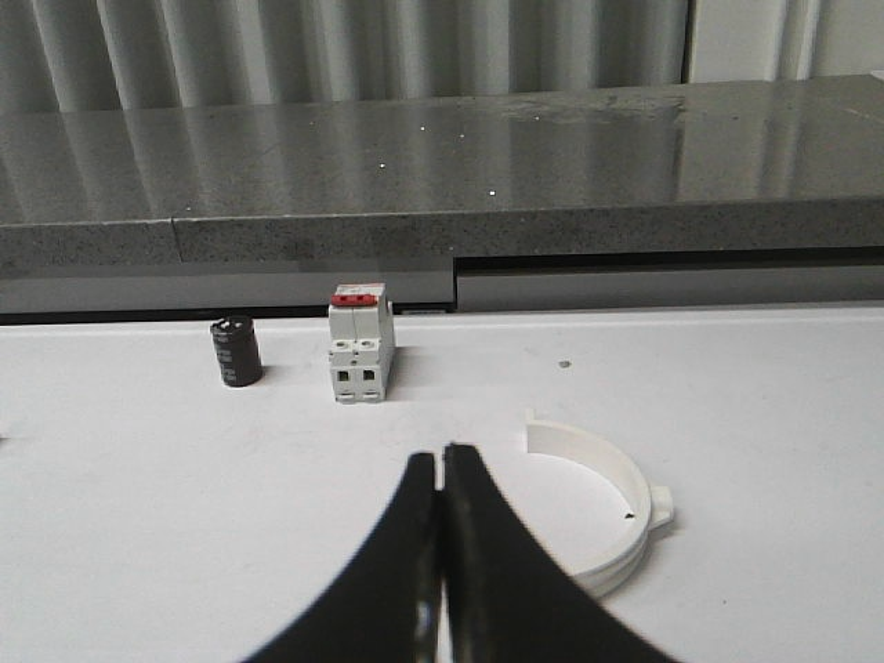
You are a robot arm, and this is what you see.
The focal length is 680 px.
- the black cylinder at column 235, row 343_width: 27 mm
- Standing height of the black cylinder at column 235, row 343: 46 mm
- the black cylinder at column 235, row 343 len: 53 mm
